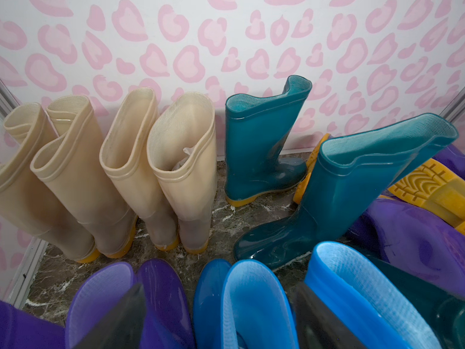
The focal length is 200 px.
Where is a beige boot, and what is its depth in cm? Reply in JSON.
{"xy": [66, 165], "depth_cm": 23.7}
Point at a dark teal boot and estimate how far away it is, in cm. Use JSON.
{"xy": [259, 118], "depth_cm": 31.7}
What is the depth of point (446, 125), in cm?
23.6
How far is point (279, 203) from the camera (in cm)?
51.6
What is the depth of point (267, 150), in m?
0.384
